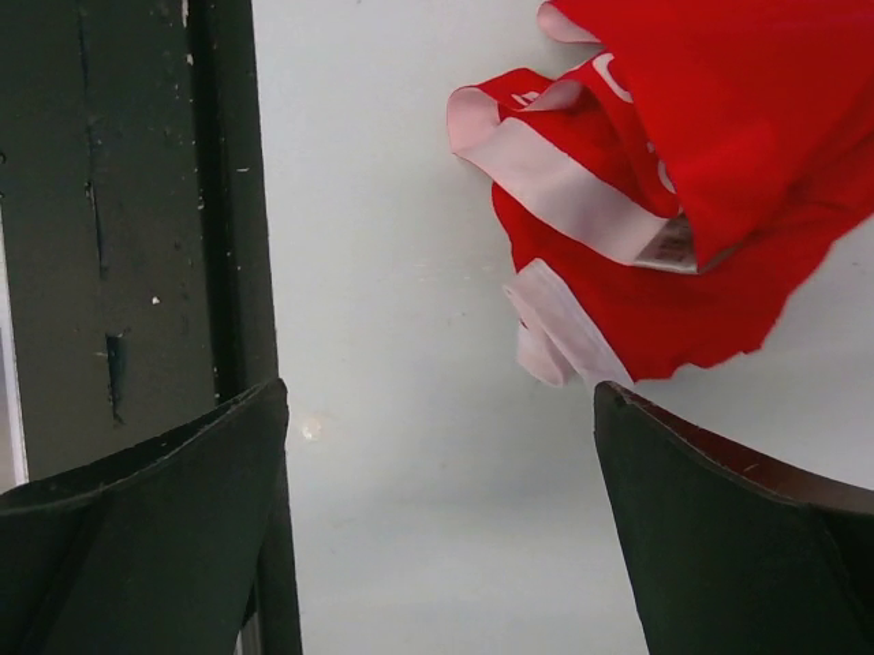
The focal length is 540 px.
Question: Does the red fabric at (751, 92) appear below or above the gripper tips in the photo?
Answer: above

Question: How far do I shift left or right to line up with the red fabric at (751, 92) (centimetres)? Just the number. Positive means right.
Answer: +10.9

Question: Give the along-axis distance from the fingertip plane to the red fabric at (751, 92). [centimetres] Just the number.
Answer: 10.0

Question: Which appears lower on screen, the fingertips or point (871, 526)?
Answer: point (871, 526)

